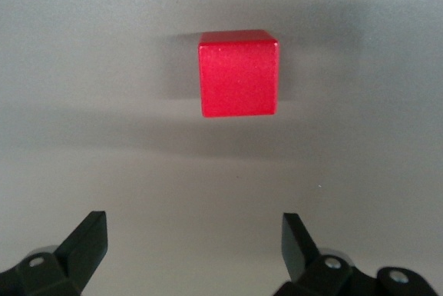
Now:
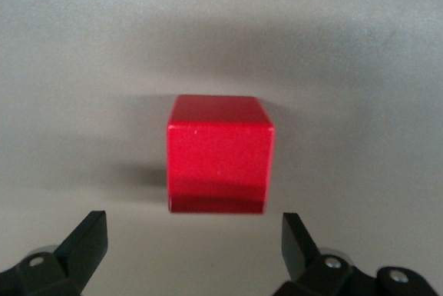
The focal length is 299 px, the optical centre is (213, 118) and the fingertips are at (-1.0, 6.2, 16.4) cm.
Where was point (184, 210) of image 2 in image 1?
[214, 114]
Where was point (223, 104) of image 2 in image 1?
[239, 34]
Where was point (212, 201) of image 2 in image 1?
[234, 104]
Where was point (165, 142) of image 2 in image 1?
[197, 62]
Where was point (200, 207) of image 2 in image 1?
[225, 110]
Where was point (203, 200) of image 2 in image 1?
[228, 104]
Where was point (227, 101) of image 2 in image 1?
[242, 32]
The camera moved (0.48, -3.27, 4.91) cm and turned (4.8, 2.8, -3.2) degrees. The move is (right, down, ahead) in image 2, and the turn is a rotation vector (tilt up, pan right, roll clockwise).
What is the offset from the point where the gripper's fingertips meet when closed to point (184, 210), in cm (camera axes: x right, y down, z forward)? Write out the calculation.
Match in image 1: (214, 114)
Lens distortion: small
With the camera's turn undone = (214, 114) rotated by (-4.8, -2.8, 3.2) degrees = (199, 139)
Disparity in y = 139 − 210 = -71 px
Pixels from centre = 139 − 118 = 21 px
Depth = (focal length × move down − pixels from centre × move ahead) / disparity = (299 × (-3.27) − 21 × 4.91) / (-71) = (-977.73 − 103.11) / (-71) = -1080.84 / (-71) = 15.2 cm
Right of the camera = (x − centre x) × depth / focal length = (184 − 213) × 15.2 / 299 = -1.5 cm
Down from the camera = (y − centre y) × depth / focal length = (210 − 118) × 15.2 / 299 = 4.7 cm
Offset = (right, down, depth) − fingertips = (-1.5, 4.7, 15.2) − (-1.0, 6.2, 16.4) = (-0.5, -1.5, -1.2) cm
If I closed now, would that point be between the fingertips? maybe
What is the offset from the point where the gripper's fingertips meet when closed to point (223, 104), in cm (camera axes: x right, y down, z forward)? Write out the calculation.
Match in image 1: (239, 34)
Lens distortion: small
With the camera's turn undone = (239, 34) rotated by (-4.8, -2.8, 3.2) degrees = (228, 62)
Disparity in y = 62 − 104 = -42 px
Pixels from centre = 62 − 118 = -56 px
Depth = (focal length × move down − pixels from centre × move ahead) / disparity = (299 × (-3.27) − (-56) × 4.91) / (-42) = (-977.73 − (-274.96)) / (-42) = -702.77 / (-42) = 16.7 cm
Right of the camera = (x − centre x) × depth / focal length = (223 − 213) × 16.7 / 299 = 0.6 cm
Down from the camera = (y − centre y) × depth / focal length = (104 − 118) × 16.7 / 299 = -0.8 cm
Offset = (right, down, depth) − fingertips = (0.6, -0.8, 16.7) − (-1.0, 6.2, 16.4) = (1.6, -7.0, 0.3) cm
If I closed now, would that point be between the fingertips? no
